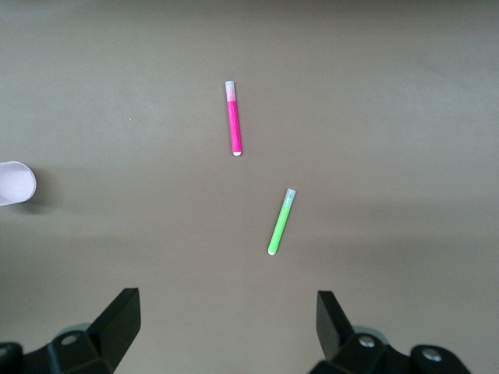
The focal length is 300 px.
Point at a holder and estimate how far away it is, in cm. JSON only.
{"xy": [15, 183], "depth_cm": 55.0}
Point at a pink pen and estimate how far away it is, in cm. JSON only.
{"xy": [234, 118], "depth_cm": 54.4}
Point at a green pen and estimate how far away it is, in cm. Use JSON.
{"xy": [281, 221], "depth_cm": 57.3}
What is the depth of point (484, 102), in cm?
52.9
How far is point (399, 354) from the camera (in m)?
0.105
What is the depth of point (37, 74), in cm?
55.9
